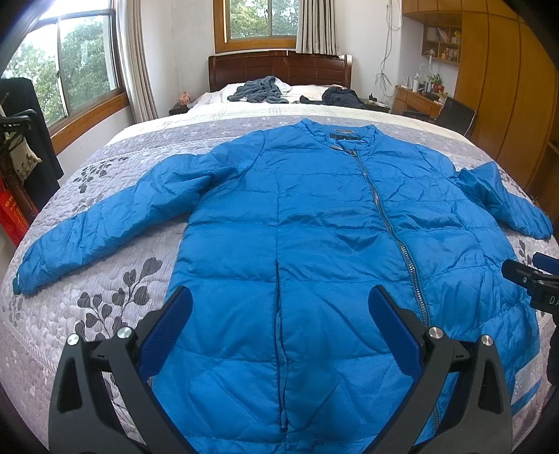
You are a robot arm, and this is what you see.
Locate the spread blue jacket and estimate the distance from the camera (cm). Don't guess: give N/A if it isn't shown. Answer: x=314, y=244, 19.3 centimetres
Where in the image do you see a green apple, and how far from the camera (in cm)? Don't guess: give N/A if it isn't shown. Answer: N/A
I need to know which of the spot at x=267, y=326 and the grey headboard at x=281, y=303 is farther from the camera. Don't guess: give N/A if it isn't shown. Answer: N/A
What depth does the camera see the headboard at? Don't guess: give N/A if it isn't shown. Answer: 210.7 centimetres
